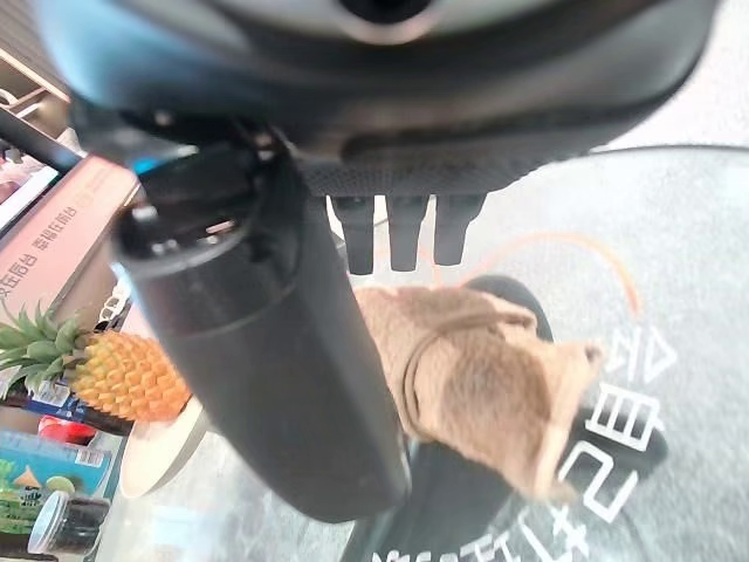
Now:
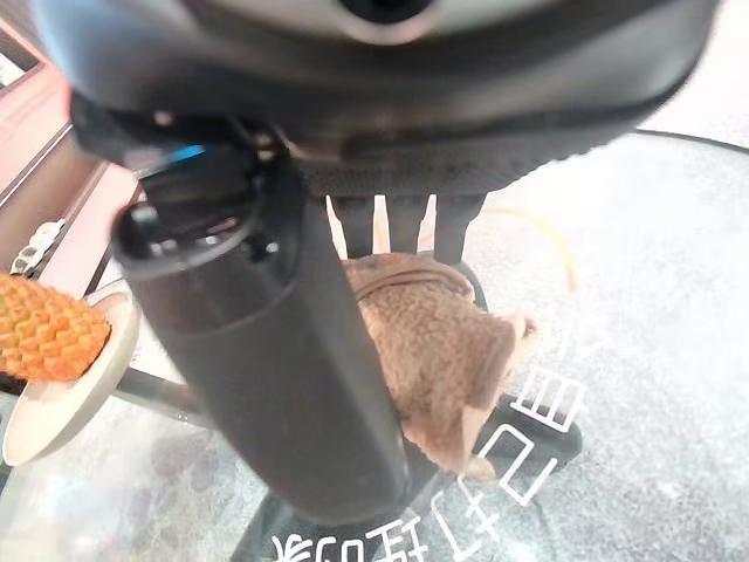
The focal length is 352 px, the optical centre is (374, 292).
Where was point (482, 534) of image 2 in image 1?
[571, 549]
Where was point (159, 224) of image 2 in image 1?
on the gripper
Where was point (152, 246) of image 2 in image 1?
on the gripper
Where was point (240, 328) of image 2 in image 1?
on the gripper
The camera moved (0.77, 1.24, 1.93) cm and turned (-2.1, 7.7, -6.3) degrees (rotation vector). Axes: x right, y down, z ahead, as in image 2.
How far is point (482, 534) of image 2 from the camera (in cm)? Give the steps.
Same point in image 1: (571, 549)
Lens distortion: small
Corrected for the turn = (571, 549) rotated by (2.1, -7.7, 6.3) degrees = (483, 532)
Disparity in y = 532 - 534 = -2 px, too small to triangulate
Estimated depth: about 13.6 cm
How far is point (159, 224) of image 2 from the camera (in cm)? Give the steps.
Same point in image 1: it moves with the camera, so can't triangulate
Estimated depth: about 5.7 cm
